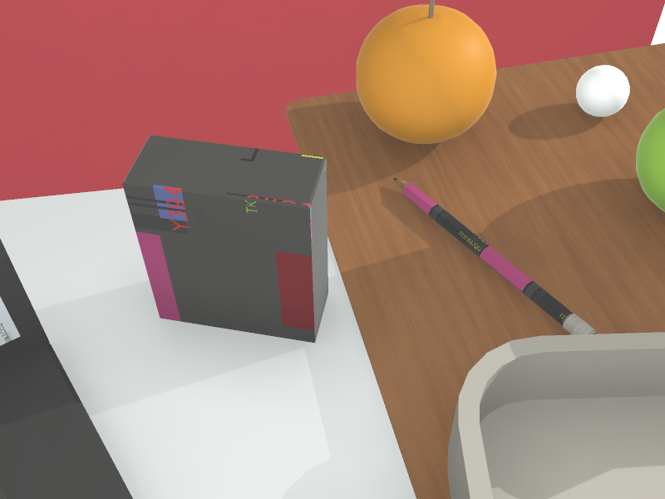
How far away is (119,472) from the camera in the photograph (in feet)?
0.924

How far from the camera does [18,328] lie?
12.17 inches

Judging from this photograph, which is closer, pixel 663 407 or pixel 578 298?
pixel 663 407

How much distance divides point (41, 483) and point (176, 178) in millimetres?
120

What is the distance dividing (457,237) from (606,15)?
1.657ft

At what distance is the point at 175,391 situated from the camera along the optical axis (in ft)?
1.039

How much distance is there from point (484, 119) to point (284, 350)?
0.627 feet

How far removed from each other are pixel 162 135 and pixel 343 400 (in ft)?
1.783

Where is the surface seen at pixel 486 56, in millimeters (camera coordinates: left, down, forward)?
(-77, -96, 384)

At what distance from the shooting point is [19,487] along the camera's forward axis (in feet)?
0.905

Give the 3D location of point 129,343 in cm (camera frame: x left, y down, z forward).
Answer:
(8.8, 4.1, 33.3)

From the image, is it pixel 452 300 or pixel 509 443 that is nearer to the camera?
pixel 509 443

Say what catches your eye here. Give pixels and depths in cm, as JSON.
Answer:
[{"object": "ball", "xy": [603, 91], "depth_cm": 41.7}]

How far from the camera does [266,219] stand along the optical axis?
28.1cm

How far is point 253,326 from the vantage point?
0.332 meters

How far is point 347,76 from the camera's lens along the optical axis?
2.540 feet

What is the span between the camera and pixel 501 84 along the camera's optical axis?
459 millimetres

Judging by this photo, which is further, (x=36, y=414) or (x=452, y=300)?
(x=452, y=300)
